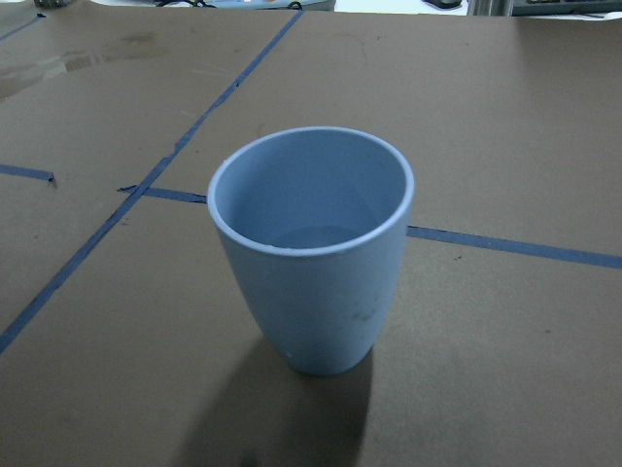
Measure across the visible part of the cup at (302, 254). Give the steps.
Actual size ≈ 7.2 cm
Edges: (237, 280), (408, 212)
Apparent size = √((408 − 237)² + (280 − 212)²) = 184 px
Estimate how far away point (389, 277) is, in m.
0.18
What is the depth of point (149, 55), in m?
0.55
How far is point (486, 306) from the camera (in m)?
0.25
